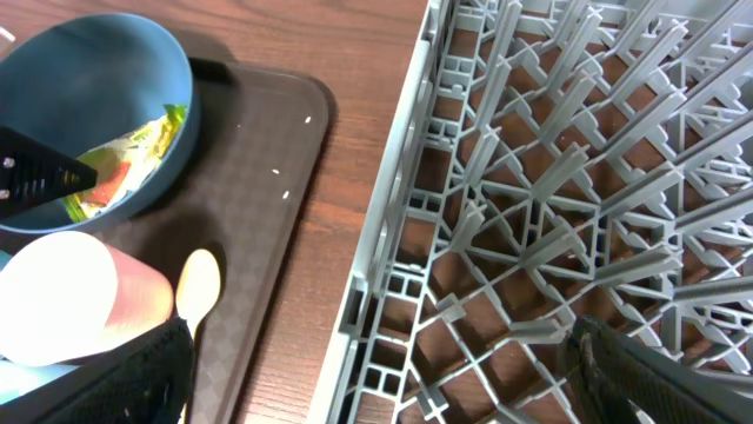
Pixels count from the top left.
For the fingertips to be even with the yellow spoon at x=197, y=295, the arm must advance 17 cm.
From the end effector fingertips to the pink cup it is 21 cm.
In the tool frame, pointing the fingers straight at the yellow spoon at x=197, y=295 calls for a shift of 14 cm left and 11 cm down.
